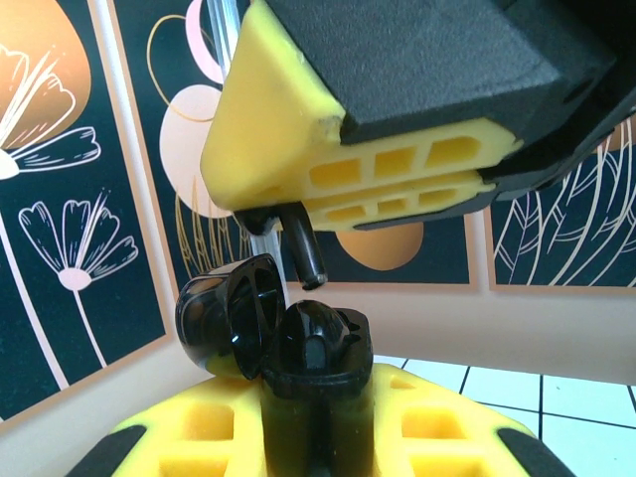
> The black charging case @ [316, 348] or the black earbud @ [304, 248], farther from camera? Answer in a sentence.
Ranking the black charging case @ [316, 348] and the black earbud @ [304, 248] by depth, the farther comes out as the black earbud.
> Tell me how far into the scene the spot at [543, 282] sits, measured from the camera. Roughly is fine. Answer in a sentence.
The range from the camera to the spot at [543, 282] is 61 centimetres.
> Is the distance from the camera to the spot at [349, 187] greater than the distance to the spot at [633, 364]?
nope
> I'd like the distance from the camera to the spot at [34, 233]. Roughly is fine. Answer in a sentence.
The z-distance from the camera to the spot at [34, 233] is 49 centimetres.
> Which one is farther, camera-wise: the spot at [200, 219] or the spot at [137, 266]? Answer in a sentence.
Between the spot at [200, 219] and the spot at [137, 266], the object deeper in the scene is the spot at [200, 219].
> How far do you reckon the spot at [137, 266] is from the spot at [349, 187]? Roughly is fine. Answer in a sentence.
The distance separating the spot at [137, 266] and the spot at [349, 187] is roughly 60 centimetres.
> Range to the spot at [621, 186]? Roughly is fine. Tell me briefly.
The spot at [621, 186] sits 53 centimetres from the camera.
